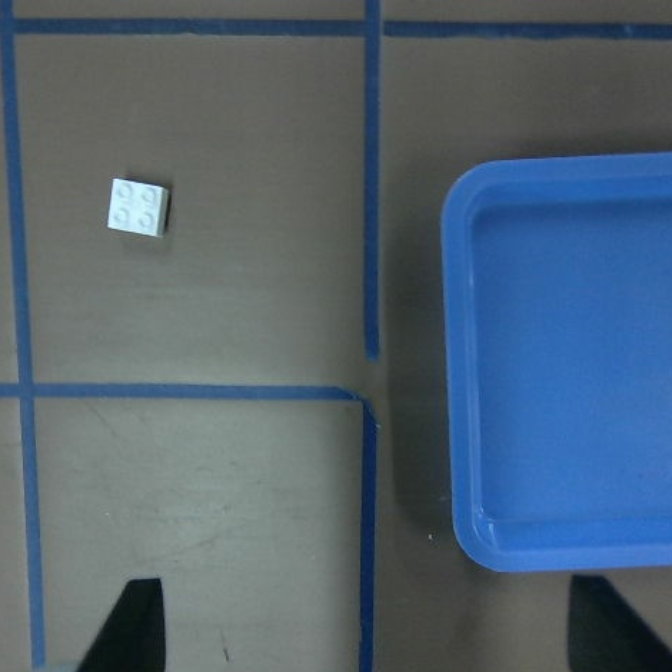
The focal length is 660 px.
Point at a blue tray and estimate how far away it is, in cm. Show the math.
Pixel: (608, 279)
Opposite edges: (605, 156), (620, 565)
Span in the image = sqrt((620 - 605)^2 + (565 - 156)^2) = 409 px
Real span ≈ 26.7 cm
Depth = focal length * real span / span in the image = 660 * 26.7 / 409 = 43.1 cm
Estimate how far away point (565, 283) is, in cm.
44.7
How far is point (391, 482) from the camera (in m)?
0.469
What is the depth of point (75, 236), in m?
0.450
